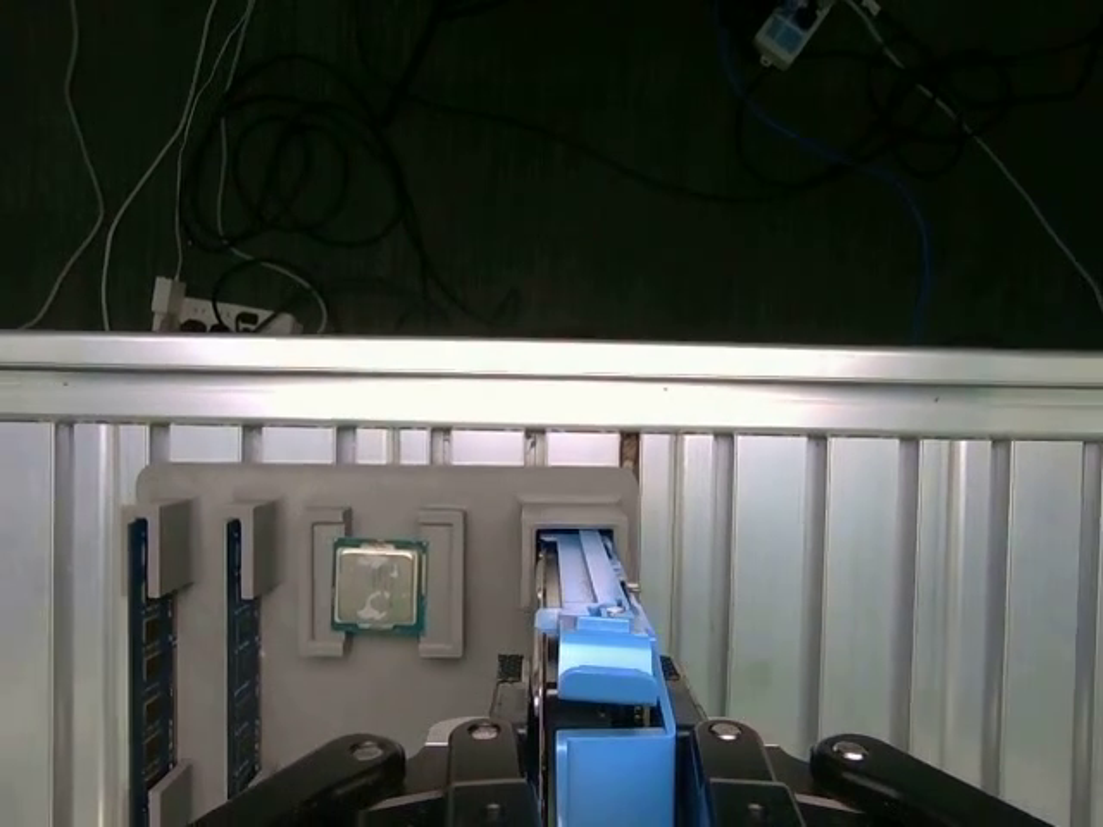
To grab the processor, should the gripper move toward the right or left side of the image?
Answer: left
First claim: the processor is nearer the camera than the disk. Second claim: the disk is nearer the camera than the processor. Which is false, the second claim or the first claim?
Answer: the first claim
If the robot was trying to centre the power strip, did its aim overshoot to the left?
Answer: no
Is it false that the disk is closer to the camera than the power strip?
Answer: no
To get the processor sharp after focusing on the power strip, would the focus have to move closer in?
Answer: yes
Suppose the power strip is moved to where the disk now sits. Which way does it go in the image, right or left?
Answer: right
